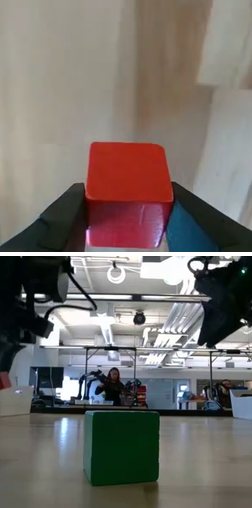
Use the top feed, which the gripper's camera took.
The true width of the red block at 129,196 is 2.8 centimetres.
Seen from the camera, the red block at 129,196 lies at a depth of 8.9 centimetres.
